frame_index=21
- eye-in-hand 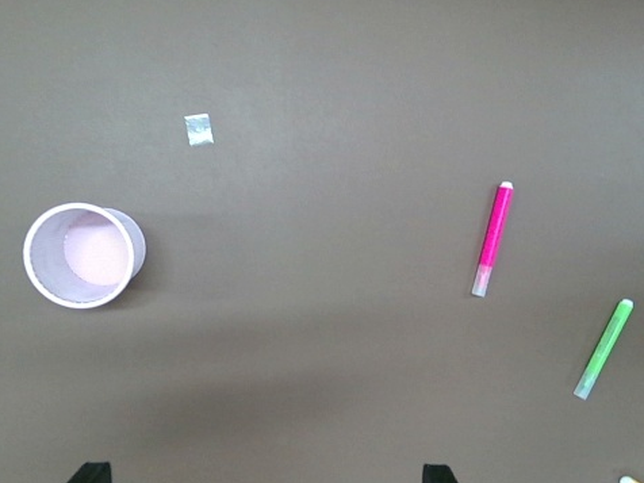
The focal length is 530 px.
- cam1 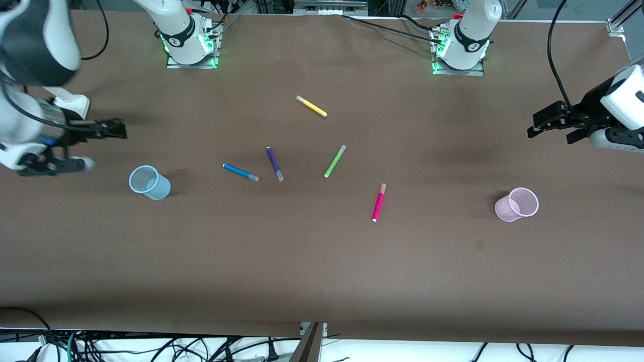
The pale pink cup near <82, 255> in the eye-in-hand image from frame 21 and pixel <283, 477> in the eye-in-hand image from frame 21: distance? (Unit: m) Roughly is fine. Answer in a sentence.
The straight-line distance between the pale pink cup near <82, 255> in the eye-in-hand image from frame 21 and pixel <283, 477> in the eye-in-hand image from frame 21 is 0.33 m.
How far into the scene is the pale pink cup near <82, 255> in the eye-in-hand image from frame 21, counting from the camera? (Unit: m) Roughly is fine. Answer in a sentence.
The z-distance from the camera to the pale pink cup near <82, 255> in the eye-in-hand image from frame 21 is 0.51 m.
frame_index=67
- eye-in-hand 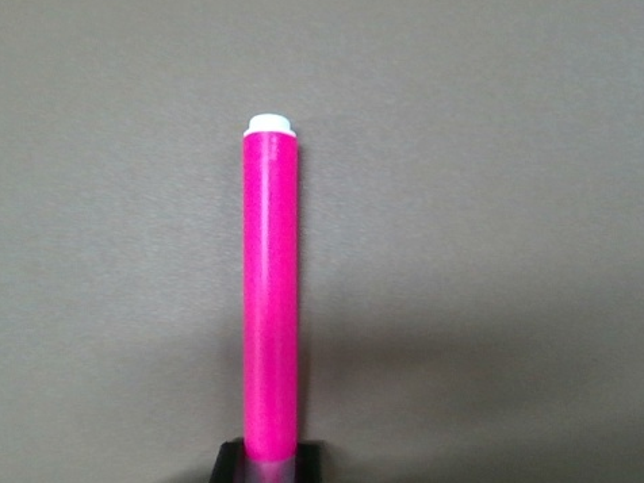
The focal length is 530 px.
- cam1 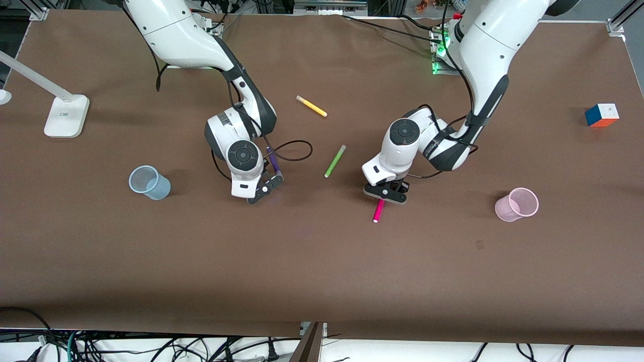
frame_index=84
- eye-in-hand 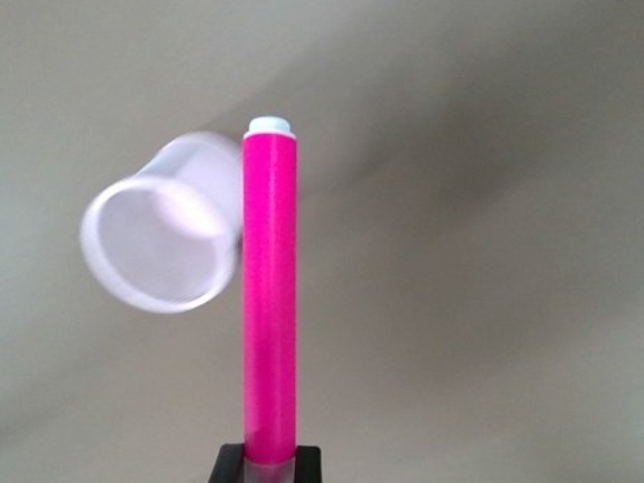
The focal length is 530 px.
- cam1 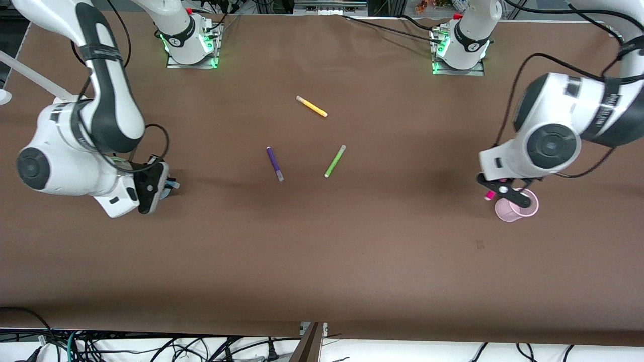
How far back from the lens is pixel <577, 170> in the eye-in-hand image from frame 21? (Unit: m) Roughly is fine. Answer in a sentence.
The camera is separated from pixel <577, 170> in the eye-in-hand image from frame 21 by 0.61 m.
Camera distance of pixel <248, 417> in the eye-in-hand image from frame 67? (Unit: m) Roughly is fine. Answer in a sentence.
The depth of pixel <248, 417> in the eye-in-hand image from frame 67 is 0.14 m.
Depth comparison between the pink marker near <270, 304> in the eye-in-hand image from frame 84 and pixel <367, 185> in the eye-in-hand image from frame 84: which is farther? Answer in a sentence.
Of the pink marker near <270, 304> in the eye-in-hand image from frame 84 and pixel <367, 185> in the eye-in-hand image from frame 84, the camera is farther from pixel <367, 185> in the eye-in-hand image from frame 84.
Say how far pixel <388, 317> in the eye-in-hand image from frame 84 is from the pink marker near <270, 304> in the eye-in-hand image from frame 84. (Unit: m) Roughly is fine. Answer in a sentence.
The direct distance between pixel <388, 317> in the eye-in-hand image from frame 84 and the pink marker near <270, 304> in the eye-in-hand image from frame 84 works out to 0.30 m.
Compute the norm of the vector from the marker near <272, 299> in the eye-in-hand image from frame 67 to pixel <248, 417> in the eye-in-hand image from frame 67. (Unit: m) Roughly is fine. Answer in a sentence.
distance from the marker near <272, 299> in the eye-in-hand image from frame 67 to pixel <248, 417> in the eye-in-hand image from frame 67 is roughly 0.03 m
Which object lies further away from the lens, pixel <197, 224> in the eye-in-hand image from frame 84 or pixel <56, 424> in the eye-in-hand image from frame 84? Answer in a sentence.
Of pixel <197, 224> in the eye-in-hand image from frame 84 and pixel <56, 424> in the eye-in-hand image from frame 84, the one farther from the camera is pixel <56, 424> in the eye-in-hand image from frame 84.
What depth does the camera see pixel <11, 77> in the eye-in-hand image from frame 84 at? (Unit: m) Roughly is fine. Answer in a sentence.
Pixel <11, 77> in the eye-in-hand image from frame 84 lies at roughly 0.36 m from the camera.
